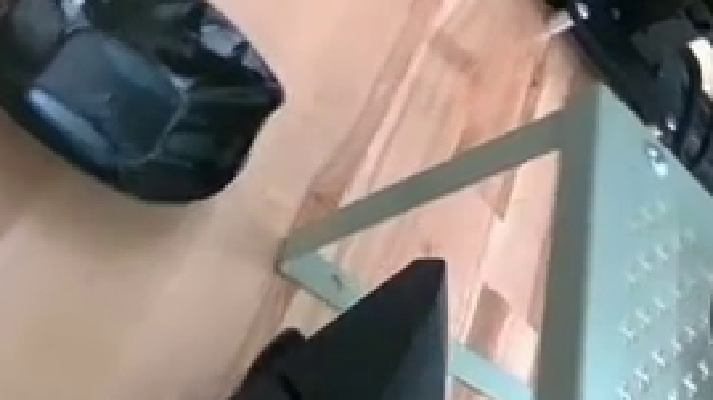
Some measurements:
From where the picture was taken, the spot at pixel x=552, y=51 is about 52.3 centimetres away.
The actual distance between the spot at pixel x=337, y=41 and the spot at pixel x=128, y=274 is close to 15.2 centimetres.
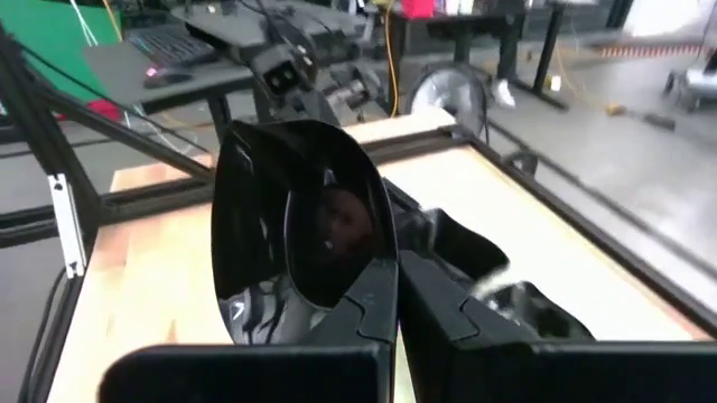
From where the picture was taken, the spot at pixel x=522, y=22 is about 284.1 centimetres away.
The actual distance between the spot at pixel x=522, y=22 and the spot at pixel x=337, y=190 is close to 329.4 centimetres.
